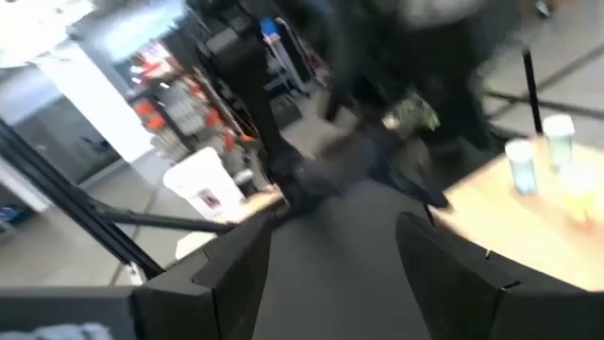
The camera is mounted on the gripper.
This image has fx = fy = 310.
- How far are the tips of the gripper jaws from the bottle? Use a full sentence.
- The bottle lies roughly 36.3 centimetres from the fingertips.
